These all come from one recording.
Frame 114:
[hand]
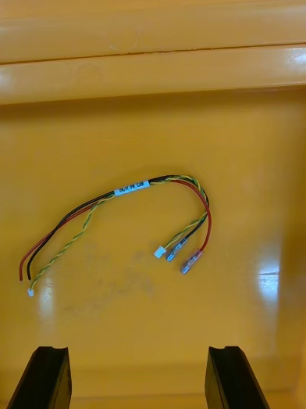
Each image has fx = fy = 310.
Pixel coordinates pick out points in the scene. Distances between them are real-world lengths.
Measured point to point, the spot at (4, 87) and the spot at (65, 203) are 10.1 cm apart.
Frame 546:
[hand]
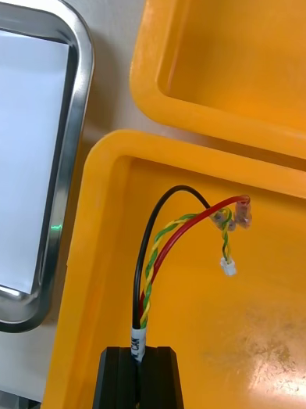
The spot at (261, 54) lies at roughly 22.2 cm from the camera.
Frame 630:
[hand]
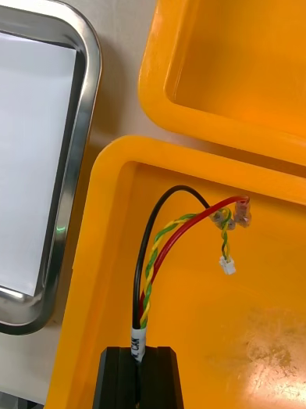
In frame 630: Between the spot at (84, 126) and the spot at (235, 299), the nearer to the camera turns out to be the spot at (84, 126).
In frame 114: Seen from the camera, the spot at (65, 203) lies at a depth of 21.1 cm.
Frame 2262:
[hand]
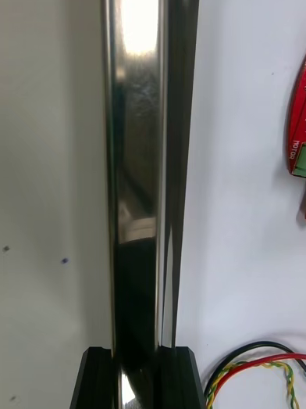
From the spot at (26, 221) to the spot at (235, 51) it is 8.0 cm.
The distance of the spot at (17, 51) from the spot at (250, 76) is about 6.6 cm.
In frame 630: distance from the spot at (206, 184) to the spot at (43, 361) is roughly 23.2 cm
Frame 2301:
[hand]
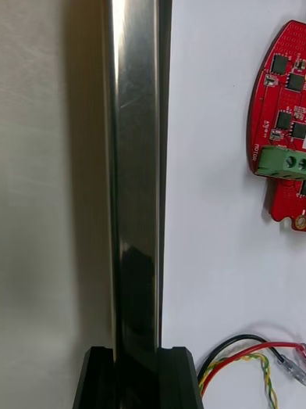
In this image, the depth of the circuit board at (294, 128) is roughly 12.5 cm.
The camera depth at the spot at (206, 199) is 12.0 cm.
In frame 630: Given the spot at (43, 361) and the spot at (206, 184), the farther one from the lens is the spot at (43, 361).
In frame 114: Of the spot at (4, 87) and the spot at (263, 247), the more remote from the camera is the spot at (263, 247).
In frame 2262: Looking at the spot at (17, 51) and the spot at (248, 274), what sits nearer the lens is the spot at (17, 51).
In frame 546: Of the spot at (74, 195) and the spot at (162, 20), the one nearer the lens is the spot at (162, 20).
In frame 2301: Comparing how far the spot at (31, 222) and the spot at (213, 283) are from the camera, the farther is the spot at (213, 283).
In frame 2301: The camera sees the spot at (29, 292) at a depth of 9.7 cm.
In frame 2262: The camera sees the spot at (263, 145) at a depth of 10.2 cm.
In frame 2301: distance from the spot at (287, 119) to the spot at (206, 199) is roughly 4.5 cm
